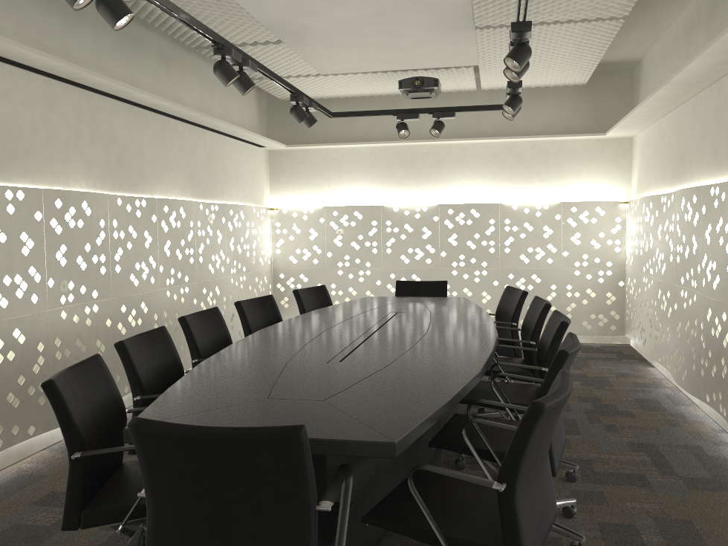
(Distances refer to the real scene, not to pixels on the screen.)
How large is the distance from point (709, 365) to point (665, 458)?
32.0 inches

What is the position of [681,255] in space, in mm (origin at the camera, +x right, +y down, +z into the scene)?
(2136, -120, 4415)

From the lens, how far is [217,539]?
1.50 meters

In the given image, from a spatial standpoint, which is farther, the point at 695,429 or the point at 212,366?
the point at 695,429

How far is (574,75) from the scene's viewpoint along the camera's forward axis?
226 inches

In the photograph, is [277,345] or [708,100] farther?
[708,100]

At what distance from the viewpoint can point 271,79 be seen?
12.9 feet

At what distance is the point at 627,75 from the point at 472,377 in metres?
5.11

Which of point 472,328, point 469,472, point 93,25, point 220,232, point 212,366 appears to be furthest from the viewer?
point 220,232

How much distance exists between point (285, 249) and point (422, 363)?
462 centimetres

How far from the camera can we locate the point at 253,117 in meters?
6.67

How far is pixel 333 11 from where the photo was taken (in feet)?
9.72

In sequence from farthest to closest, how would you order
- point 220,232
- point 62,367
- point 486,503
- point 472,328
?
point 220,232 > point 62,367 > point 472,328 > point 486,503

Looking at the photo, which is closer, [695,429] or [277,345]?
[277,345]

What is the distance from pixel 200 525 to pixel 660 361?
452 centimetres

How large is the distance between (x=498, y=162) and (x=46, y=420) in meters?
4.75

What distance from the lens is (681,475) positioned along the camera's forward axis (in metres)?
3.09

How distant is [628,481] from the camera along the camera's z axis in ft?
9.91

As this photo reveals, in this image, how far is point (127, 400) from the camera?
4.41 meters

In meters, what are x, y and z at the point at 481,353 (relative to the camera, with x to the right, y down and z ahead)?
(0.49, 0.33, 2.72)

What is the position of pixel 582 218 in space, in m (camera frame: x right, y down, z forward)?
(2.16, -0.54, 6.51)

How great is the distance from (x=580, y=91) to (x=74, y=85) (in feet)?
15.3

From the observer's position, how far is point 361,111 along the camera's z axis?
5.21 metres
